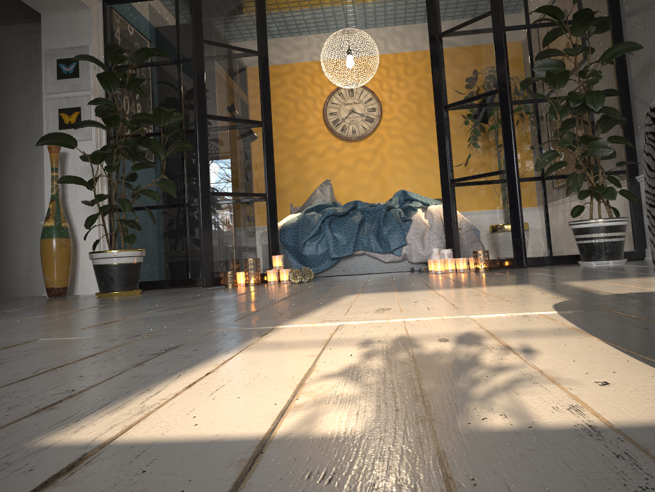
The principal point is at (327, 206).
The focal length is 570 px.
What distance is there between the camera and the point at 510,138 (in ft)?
12.4

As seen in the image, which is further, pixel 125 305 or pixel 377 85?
pixel 377 85

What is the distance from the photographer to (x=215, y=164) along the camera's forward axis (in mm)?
4040

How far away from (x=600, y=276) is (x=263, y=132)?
264 cm

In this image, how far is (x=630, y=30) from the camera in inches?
159

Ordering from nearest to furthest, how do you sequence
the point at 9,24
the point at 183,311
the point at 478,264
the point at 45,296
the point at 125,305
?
the point at 183,311, the point at 125,305, the point at 478,264, the point at 45,296, the point at 9,24

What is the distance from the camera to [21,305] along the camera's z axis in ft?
10.8

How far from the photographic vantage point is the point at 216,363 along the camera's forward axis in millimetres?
948

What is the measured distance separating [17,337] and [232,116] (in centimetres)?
283

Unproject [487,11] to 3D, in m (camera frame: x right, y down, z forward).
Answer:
(1.11, -1.35, 3.92)

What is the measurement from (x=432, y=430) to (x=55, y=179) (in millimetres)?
4190

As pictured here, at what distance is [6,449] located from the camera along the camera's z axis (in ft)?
1.80

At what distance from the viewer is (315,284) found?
3612 mm

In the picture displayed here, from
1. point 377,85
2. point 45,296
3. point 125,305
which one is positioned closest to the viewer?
point 125,305

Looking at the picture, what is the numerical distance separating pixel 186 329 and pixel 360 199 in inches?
218

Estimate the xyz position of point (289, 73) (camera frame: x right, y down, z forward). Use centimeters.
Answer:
(-48, -169, 716)

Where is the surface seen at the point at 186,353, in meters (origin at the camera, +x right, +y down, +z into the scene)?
(-0.27, 0.28, 1.08)

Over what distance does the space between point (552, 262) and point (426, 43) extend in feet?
12.5

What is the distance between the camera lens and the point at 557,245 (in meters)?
4.10

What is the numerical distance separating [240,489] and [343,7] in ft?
21.4

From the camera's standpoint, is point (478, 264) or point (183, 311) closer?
point (183, 311)

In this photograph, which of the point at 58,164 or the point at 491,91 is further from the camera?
the point at 58,164

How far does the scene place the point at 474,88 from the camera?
4013 millimetres
